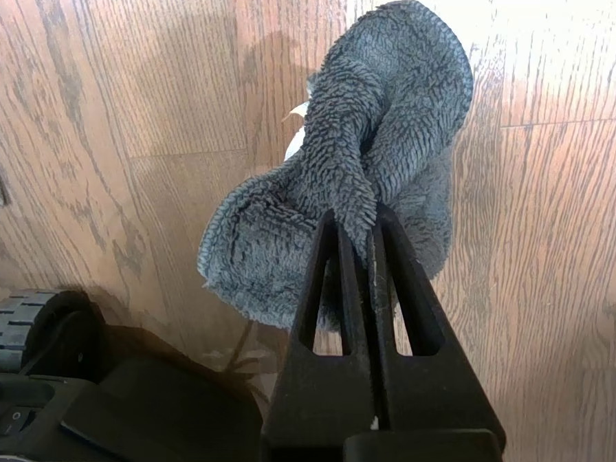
Looking through the camera, the surface at column 102, row 413 is about 0.376m away.
Depth-wise, of the surface at column 76, row 130 and the surface at column 207, row 315, the nearer is the surface at column 76, row 130.
The camera sees the surface at column 132, row 95 at a depth of 0.445m.
Of the surface at column 542, row 49 and the surface at column 535, row 295, the more remote from the camera is the surface at column 535, row 295.
The surface at column 543, row 158 has a depth from the camera of 0.448m.
